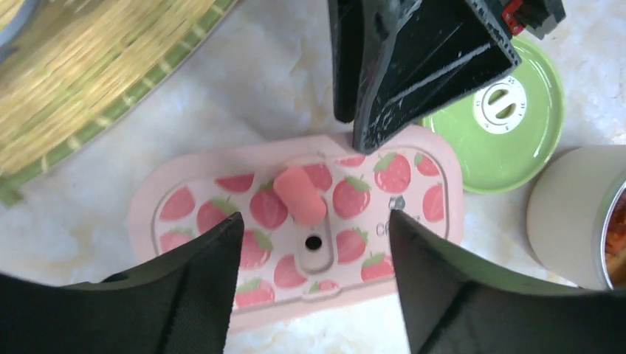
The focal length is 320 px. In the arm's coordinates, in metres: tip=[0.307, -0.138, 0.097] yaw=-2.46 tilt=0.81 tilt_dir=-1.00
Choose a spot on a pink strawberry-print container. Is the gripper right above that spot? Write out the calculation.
Pink strawberry-print container: pixel (314, 268)
Where the gripper would land: (313, 209)
Gap right in the picture ~ 0.002 m
Gap up in the picture ~ -0.037 m
Picture right, in the arm's axes = (cos(yaw), sin(yaw)) = (cos(-2.46), sin(-2.46)) = (-0.777, -0.630)
Picture up, in the arm's axes = (-sin(yaw), cos(yaw)) = (0.630, -0.777)
Move = gap right * picture right + gap up * picture up = 0.002 * (-0.777, -0.630) + (-0.037) * (0.630, -0.777) = (-0.025, 0.027) m
Target = tip + move = (0.307, -0.138) + (-0.025, 0.027) = (0.282, -0.111) m
Distance to move = sqrt((-0.025)**2 + 0.027**2) = 0.037 m
Lined up (within 0.02 m)? 0.037 >= 0.02, so no
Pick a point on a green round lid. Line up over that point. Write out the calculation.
Green round lid: pixel (500, 127)
Where the gripper would land: (313, 209)
Gap right in the picture ~ 0.146 m
Gap up in the picture ~ 0.051 m
Picture right, in the arm's axes = (cos(yaw), sin(yaw)) = (cos(-2.46), sin(-2.46)) = (-0.777, -0.630)
Picture up, in the arm's axes = (-sin(yaw), cos(yaw)) = (0.630, -0.777)
Move = gap right * picture right + gap up * picture up = 0.146 * (-0.777, -0.630) + 0.051 * (0.630, -0.777) = (-0.081, -0.132) m
Target = tip + move = (0.307, -0.138) + (-0.081, -0.132) = (0.226, -0.270) m
Distance to move = sqrt((-0.081)**2 + (-0.132)**2) = 0.155 m
Lined up to begin with (within 0.02 m)? 0.155 >= 0.02, so no
